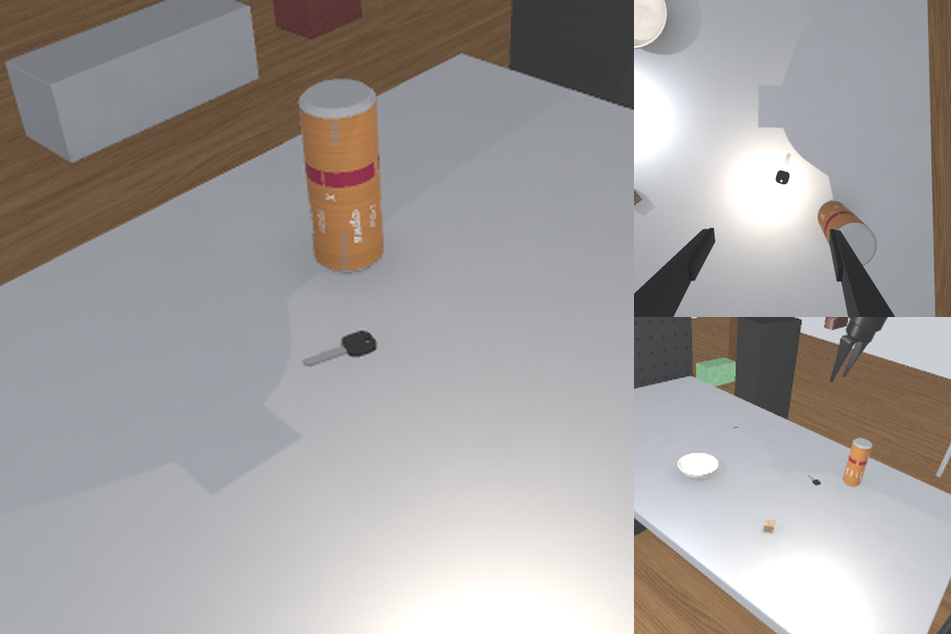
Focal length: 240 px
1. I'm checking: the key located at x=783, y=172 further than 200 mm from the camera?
Yes
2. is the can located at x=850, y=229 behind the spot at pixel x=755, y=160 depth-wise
No
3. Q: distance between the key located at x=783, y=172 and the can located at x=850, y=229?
Taking depth into account, the key located at x=783, y=172 and the can located at x=850, y=229 are 161 mm apart.
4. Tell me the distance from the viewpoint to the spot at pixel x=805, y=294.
The distance between the lens and the spot at pixel x=805, y=294 is 411 mm.
